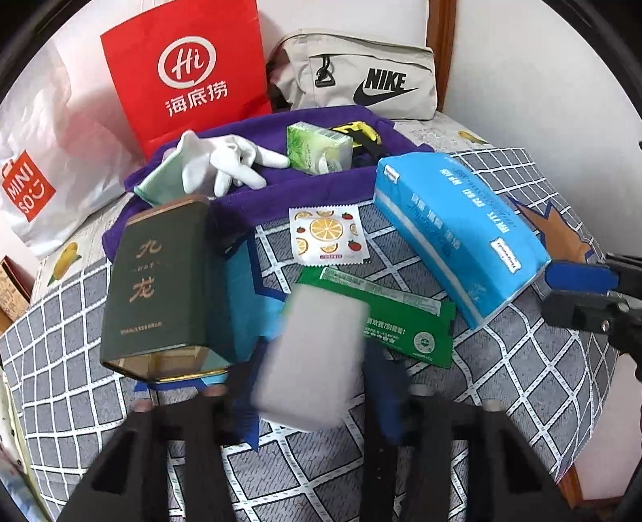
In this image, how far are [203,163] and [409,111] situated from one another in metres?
0.39

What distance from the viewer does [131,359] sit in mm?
97

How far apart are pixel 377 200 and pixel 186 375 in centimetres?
22.4

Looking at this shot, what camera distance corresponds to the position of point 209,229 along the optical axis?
0.535 feet

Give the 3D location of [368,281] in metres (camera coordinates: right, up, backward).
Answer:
(0.037, -0.016, -0.191)

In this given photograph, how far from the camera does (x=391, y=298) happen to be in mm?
181

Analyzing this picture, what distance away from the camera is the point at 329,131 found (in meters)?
0.23

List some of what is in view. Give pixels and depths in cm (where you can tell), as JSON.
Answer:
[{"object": "blue tissue pack", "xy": [459, 233], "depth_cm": 15.1}, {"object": "grey sponge", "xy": [313, 354]}, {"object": "green tin", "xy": [159, 281], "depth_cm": 12.0}]

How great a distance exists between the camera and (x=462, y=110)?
0.53 m

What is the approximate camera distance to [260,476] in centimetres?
10.4

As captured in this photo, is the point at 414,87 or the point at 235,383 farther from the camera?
the point at 414,87

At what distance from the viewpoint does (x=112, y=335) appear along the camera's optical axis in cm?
9.9

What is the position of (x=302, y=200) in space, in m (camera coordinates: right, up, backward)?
(-0.016, 0.056, -0.223)

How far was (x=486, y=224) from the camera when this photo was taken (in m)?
0.15

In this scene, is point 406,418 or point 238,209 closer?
point 406,418

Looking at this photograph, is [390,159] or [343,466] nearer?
[343,466]

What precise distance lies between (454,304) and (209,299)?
0.575 feet

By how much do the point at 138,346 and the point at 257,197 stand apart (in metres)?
0.15
